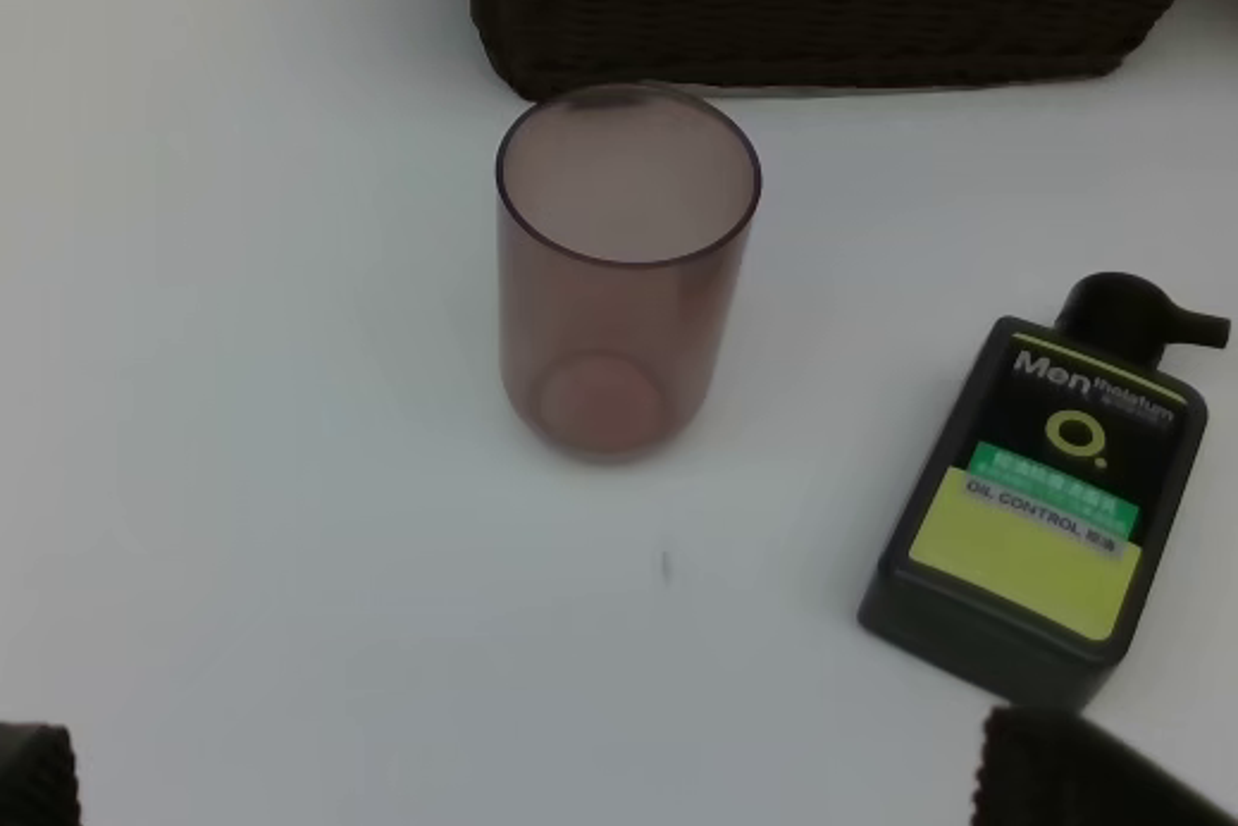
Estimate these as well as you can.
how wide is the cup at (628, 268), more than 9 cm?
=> No.
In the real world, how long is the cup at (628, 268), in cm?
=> 11 cm.
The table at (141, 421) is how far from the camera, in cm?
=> 46 cm.
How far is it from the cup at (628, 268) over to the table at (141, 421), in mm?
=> 179 mm.
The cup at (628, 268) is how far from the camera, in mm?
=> 365 mm.
